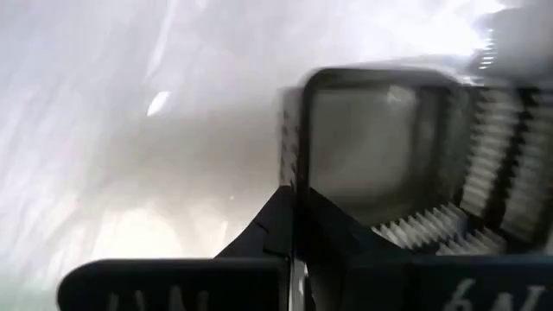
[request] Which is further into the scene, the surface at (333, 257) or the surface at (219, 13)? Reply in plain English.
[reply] Farther: the surface at (219, 13)
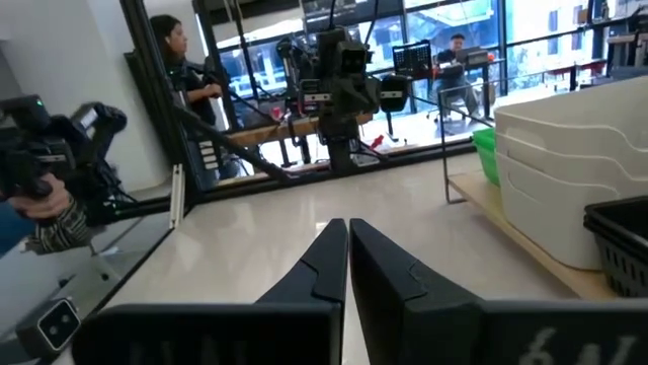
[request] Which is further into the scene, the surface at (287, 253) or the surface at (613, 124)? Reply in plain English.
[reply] Farther: the surface at (287, 253)
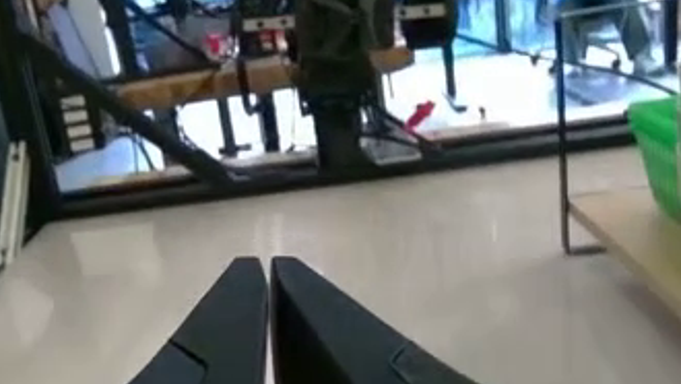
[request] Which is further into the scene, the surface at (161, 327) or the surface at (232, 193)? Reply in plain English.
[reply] Farther: the surface at (232, 193)
